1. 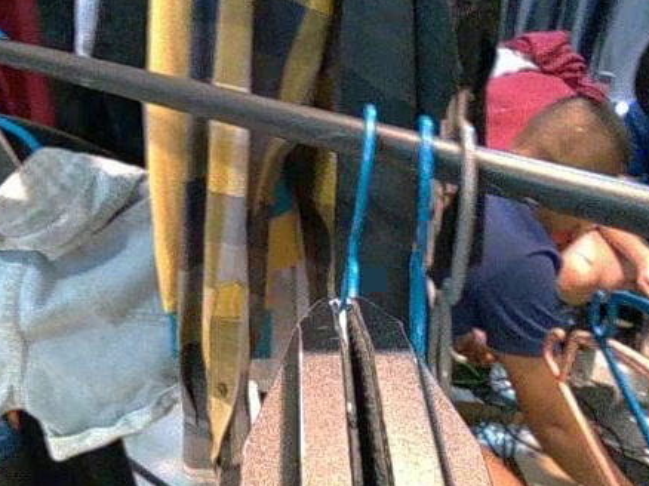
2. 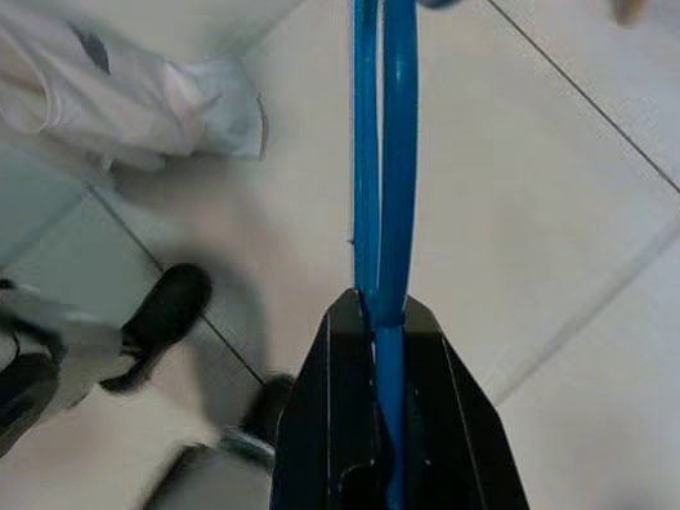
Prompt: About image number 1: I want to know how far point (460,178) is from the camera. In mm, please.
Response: About 259 mm.

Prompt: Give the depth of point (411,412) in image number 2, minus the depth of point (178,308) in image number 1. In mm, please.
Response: -397 mm.

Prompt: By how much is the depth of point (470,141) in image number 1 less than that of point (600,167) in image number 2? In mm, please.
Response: 438 mm.

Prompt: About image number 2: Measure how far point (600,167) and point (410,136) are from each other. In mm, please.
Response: About 721 mm.

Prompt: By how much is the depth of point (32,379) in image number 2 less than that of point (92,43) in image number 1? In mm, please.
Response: 74 mm.

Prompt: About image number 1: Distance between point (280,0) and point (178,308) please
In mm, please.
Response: About 245 mm.

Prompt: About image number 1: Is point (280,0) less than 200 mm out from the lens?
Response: No.

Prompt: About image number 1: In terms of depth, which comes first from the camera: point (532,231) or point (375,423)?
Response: Point (375,423).

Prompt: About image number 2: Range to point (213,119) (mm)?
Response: About 688 mm.

